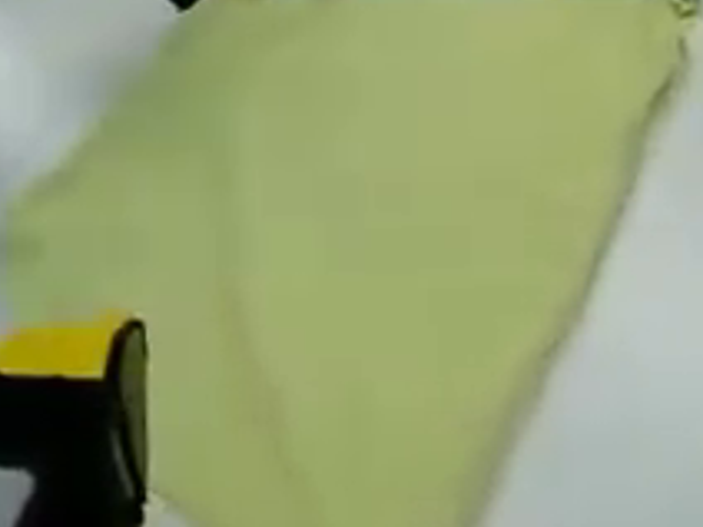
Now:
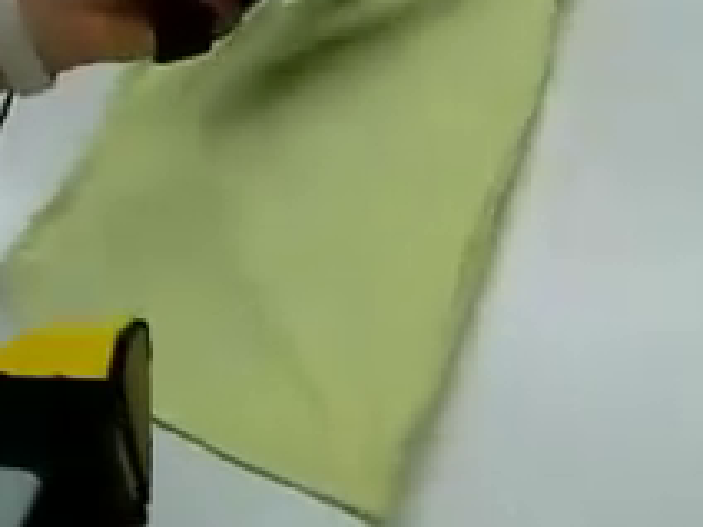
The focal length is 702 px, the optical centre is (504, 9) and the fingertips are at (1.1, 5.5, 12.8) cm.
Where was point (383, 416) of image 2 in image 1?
out of view
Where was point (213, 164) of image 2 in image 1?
[236, 161]
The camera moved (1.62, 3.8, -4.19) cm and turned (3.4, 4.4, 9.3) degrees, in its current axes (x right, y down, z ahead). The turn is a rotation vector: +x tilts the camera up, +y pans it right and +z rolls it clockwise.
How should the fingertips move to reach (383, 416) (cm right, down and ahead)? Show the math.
In image 1: out of view, so can't triangulate
Estimated depth ~ 16.5 cm
Right of the camera ~ -3.3 cm
Down from the camera ~ 11.0 cm
Offset = (right, down, depth) - fingertips = (-3.3, 11.0, 16.5) - (1.1, 5.5, 12.8) = (-4.4, 5.5, 3.7) cm
Would the fingertips close on that exact spot? no
